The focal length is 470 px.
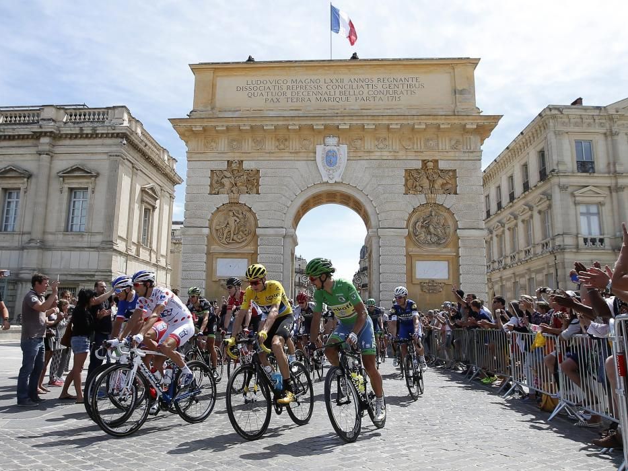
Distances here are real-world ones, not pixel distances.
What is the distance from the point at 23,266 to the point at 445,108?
80.2 ft

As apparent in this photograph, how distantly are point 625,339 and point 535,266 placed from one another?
28.4 m

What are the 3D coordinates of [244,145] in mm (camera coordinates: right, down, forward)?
(-3086, -3999, 20716)

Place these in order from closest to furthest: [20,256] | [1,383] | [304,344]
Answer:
[1,383]
[304,344]
[20,256]

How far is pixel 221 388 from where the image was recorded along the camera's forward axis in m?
8.83

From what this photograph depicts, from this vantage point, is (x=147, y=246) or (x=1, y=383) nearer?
(x=1, y=383)

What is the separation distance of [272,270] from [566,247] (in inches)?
711

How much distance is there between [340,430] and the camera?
503 centimetres

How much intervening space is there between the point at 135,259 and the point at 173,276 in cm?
1102

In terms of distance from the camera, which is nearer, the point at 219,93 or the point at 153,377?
the point at 153,377

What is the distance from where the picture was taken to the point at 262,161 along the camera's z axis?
20.6 metres

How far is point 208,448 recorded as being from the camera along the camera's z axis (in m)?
4.82

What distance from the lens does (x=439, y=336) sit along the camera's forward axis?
14.3 metres

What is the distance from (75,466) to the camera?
418 centimetres

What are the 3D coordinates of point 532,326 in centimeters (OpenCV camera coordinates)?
(352, 147, 752)

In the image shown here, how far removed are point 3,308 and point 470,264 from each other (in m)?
16.9

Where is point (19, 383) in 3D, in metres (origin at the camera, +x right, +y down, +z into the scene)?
(-4.37, 2.20, 6.92)

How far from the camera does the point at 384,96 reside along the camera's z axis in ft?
68.6

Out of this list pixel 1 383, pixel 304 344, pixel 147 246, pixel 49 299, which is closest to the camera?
pixel 49 299

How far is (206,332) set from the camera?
10529 millimetres

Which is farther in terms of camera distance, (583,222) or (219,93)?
(583,222)

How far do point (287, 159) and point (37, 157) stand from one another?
56.8 ft

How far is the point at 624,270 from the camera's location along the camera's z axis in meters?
3.74
